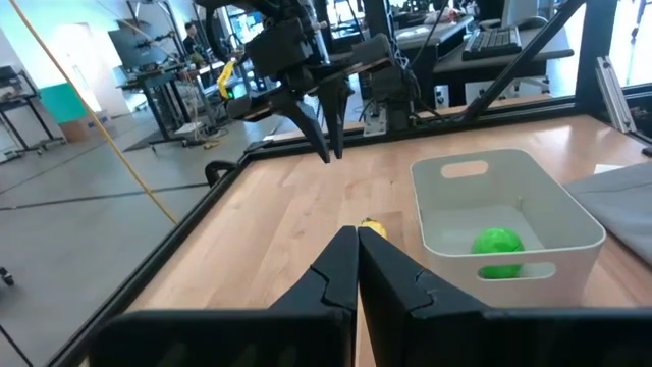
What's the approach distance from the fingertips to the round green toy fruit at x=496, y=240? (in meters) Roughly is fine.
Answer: 0.18 m.
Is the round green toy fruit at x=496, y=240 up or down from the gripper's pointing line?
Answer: Down.
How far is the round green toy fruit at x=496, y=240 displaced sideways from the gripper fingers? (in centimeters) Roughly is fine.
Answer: Right by 15 cm.
